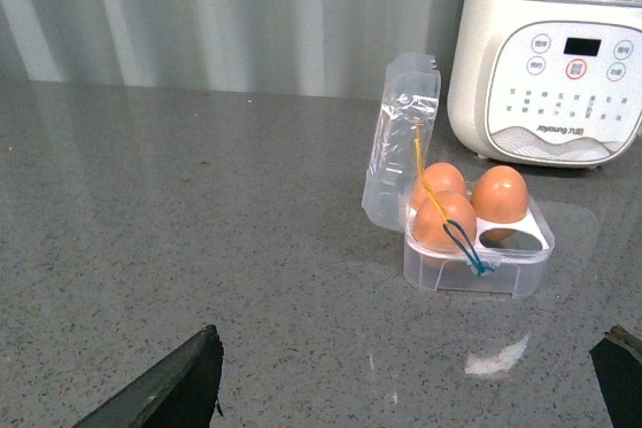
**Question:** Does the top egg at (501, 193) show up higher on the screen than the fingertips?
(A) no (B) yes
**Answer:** (B)

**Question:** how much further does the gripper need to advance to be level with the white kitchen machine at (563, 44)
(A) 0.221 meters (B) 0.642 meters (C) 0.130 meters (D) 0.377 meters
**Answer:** (D)

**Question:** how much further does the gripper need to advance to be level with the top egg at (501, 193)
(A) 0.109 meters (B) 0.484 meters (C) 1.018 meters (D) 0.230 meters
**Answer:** (D)

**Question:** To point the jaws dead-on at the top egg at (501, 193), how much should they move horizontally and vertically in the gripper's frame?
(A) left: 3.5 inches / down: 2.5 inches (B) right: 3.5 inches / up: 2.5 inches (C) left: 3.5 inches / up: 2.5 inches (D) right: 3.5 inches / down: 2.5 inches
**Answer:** (D)

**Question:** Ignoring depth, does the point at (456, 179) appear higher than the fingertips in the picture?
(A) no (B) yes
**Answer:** (B)

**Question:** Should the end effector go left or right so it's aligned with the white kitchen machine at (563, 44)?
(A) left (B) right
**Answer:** (B)

